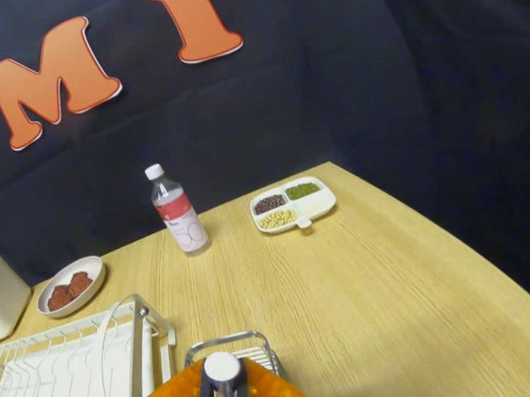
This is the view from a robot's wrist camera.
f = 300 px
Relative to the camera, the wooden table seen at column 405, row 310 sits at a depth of 27.1 cm.
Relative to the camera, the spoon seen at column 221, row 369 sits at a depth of 10.1 cm.
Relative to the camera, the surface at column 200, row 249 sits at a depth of 48.5 cm.
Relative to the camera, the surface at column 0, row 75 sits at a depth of 46.0 cm.
